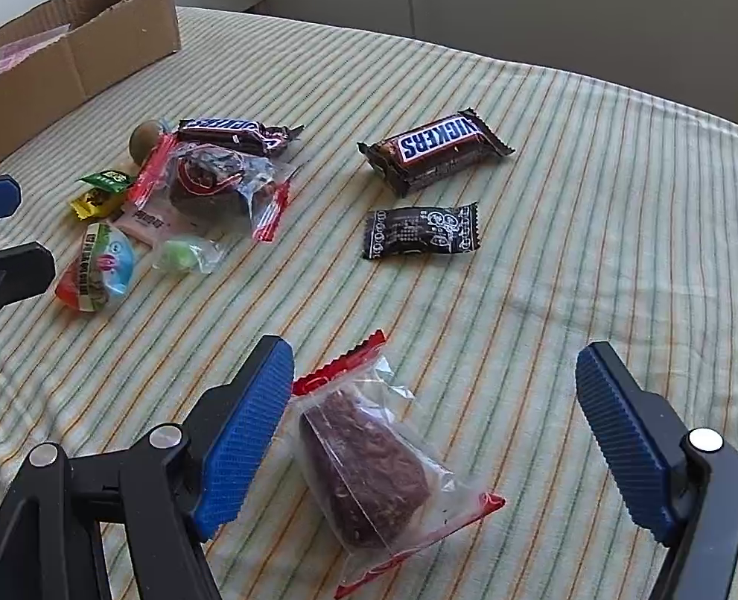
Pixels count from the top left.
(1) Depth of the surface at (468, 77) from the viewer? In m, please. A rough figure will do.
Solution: Approximately 0.28 m.
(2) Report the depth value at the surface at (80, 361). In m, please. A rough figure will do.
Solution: Approximately 0.17 m.
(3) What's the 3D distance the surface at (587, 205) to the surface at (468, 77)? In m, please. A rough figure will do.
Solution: Approximately 0.14 m.
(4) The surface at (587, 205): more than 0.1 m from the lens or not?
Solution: Yes.
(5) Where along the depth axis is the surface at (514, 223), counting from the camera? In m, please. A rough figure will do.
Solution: Approximately 0.21 m.
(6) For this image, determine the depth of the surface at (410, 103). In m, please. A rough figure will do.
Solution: Approximately 0.27 m.
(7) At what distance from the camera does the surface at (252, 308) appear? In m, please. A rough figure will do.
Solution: Approximately 0.19 m.
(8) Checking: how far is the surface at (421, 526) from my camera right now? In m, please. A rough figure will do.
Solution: Approximately 0.11 m.
